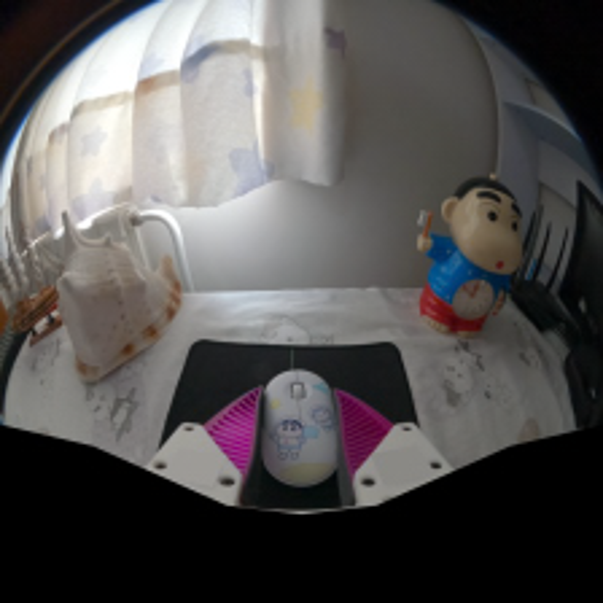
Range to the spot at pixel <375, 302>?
13.3 inches
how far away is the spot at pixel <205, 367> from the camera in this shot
9.3 inches
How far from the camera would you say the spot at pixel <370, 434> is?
3.8 inches
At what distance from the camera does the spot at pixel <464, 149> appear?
14.5 inches
